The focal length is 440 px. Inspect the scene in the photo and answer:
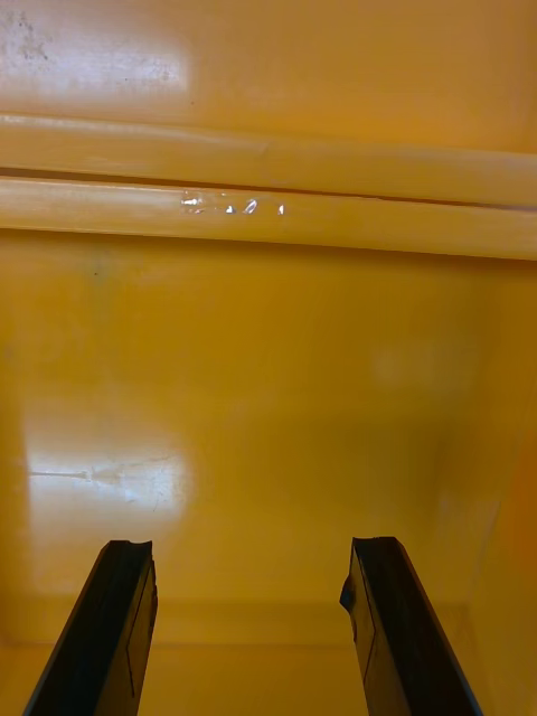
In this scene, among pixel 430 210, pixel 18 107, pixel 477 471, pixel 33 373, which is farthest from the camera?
pixel 477 471

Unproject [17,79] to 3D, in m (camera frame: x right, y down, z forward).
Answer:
(-0.097, -0.108, 0.175)

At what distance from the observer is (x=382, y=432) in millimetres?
236

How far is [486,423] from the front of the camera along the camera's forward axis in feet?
0.773

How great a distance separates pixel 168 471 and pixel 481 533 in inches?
7.50

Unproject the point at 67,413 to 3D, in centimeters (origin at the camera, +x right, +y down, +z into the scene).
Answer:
(-9.9, 3.4, 22.8)

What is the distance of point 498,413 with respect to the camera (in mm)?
234

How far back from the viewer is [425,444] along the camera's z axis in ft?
0.785

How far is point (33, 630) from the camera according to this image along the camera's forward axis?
28.3cm

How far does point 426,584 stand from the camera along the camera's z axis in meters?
0.276

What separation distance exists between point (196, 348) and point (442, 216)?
0.126 m

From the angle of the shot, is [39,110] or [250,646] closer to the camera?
[39,110]

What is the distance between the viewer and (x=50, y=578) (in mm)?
268

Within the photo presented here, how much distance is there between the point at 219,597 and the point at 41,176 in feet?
0.847

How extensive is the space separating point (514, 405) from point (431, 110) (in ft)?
0.504

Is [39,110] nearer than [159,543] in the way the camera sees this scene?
Yes

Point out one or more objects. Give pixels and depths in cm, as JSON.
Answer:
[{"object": "bin floor", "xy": [270, 393], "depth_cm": 22.6}]

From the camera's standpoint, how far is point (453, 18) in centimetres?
17.1
